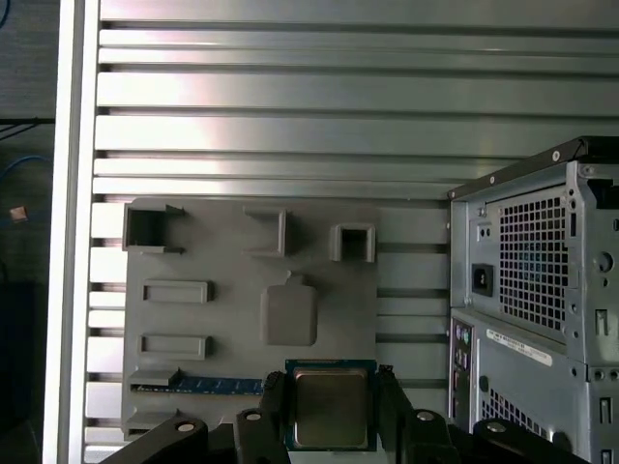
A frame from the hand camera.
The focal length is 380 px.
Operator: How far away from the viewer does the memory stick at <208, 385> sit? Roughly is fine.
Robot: 315 millimeters
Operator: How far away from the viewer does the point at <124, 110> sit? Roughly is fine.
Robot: 346 millimeters
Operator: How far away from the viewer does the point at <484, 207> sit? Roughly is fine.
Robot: 299 millimeters
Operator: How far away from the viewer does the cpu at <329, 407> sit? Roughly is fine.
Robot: 152 millimeters
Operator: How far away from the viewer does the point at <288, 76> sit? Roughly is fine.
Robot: 345 millimeters
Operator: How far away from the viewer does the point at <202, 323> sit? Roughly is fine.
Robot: 330 millimeters
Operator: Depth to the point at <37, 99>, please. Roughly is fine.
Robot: 1233 millimeters
